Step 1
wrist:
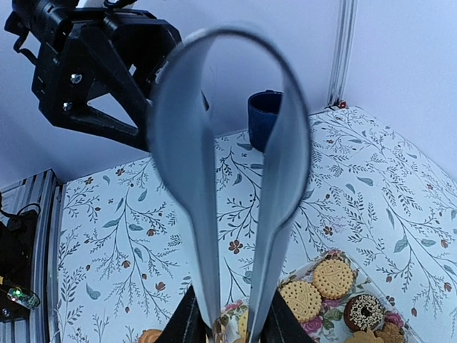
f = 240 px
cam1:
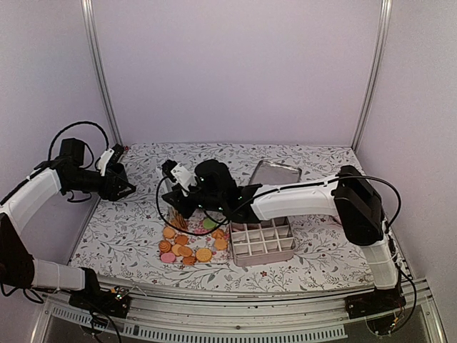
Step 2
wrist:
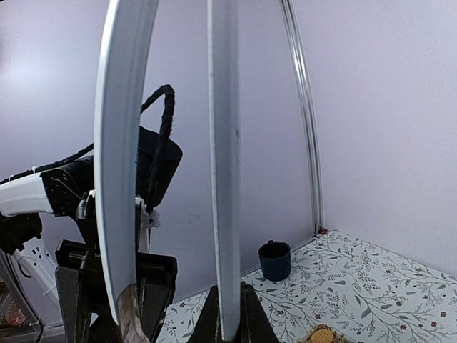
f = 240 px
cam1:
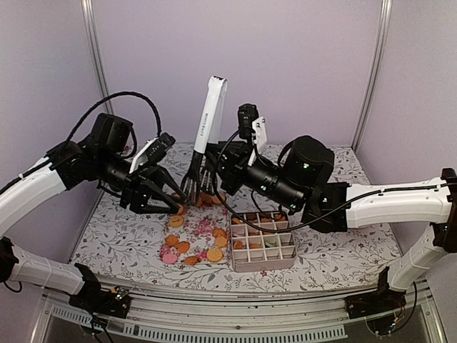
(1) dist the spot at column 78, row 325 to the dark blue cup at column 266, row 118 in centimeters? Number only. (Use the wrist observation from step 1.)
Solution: 39.3
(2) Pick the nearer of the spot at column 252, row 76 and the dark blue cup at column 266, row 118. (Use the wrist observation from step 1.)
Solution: dark blue cup at column 266, row 118
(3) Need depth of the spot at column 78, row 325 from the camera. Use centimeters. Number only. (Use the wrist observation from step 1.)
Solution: 20.8
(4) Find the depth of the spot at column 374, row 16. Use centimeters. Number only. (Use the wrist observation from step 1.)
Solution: 41.2
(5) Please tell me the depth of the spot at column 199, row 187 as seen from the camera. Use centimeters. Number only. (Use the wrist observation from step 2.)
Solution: 66.4
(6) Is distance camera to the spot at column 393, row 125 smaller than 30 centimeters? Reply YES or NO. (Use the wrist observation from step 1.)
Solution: NO
